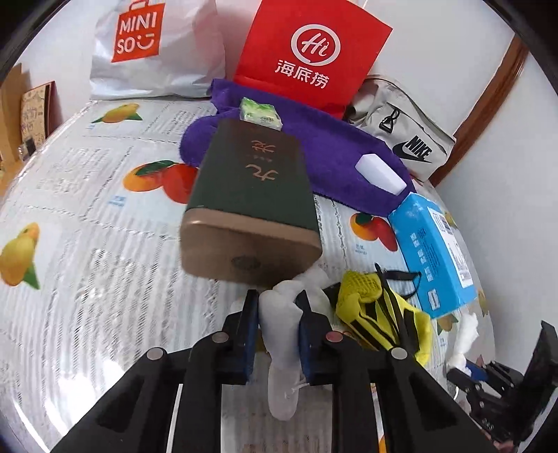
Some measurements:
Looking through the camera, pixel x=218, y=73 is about 0.276 m away.
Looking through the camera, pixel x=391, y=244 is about 0.251 m away.
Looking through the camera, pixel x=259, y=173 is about 0.129 m away.
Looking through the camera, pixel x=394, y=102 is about 0.333 m away.
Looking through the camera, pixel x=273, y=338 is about 0.098 m away.
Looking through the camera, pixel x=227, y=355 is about 0.071 m away.
